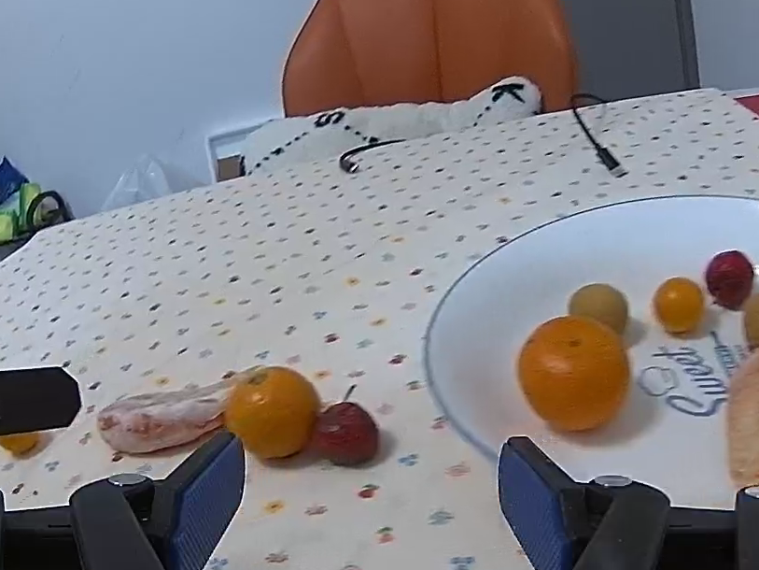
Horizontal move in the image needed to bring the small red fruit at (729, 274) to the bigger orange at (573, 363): left.
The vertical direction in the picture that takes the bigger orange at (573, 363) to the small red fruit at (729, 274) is up.
